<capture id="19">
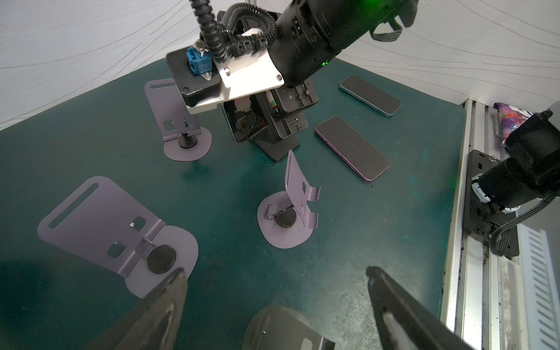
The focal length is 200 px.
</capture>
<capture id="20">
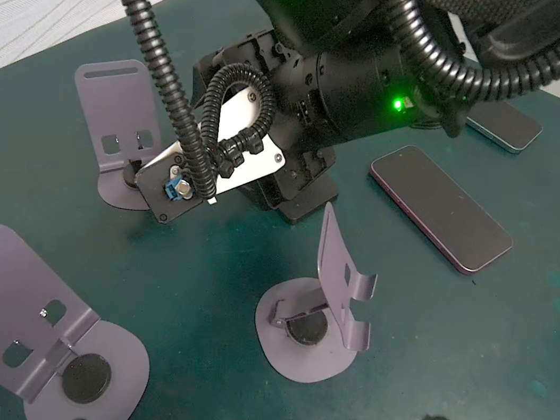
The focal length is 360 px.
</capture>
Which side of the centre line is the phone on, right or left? right
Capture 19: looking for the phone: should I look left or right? right
